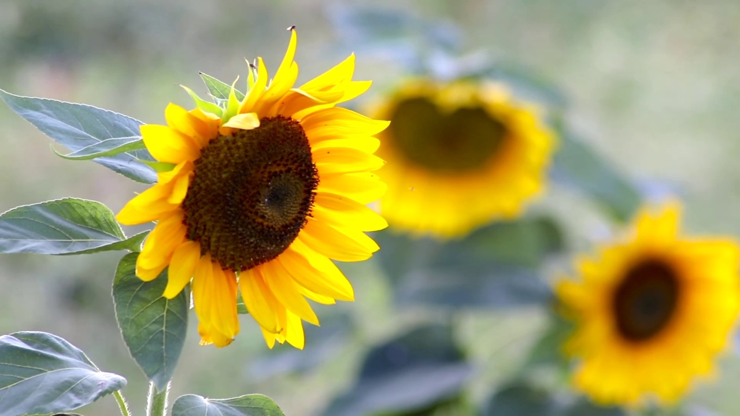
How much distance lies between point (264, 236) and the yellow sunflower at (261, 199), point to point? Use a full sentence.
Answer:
The yellow sunflower at (261, 199) lies at a distance from point (264, 236) of about 0.7 inches.
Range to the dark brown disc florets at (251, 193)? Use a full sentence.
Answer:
From the lens, the dark brown disc florets at (251, 193) are about 23.9 inches away.
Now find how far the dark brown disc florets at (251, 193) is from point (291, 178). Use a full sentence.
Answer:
The actual distance between point (291, 178) and the dark brown disc florets at (251, 193) is close to 0.8 inches.
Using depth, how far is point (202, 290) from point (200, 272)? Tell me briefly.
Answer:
The 3D distance between point (202, 290) and point (200, 272) comes to 0.5 inches.
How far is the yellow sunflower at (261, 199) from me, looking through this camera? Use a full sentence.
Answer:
The distance from the camera to the yellow sunflower at (261, 199) is 24.1 inches.
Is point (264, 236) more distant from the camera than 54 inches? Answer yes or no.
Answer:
no
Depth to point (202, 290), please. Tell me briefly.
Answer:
From the lens, point (202, 290) is about 22.3 inches away.
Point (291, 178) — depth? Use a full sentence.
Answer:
Relative to the camera, point (291, 178) sits at a depth of 24.1 inches.
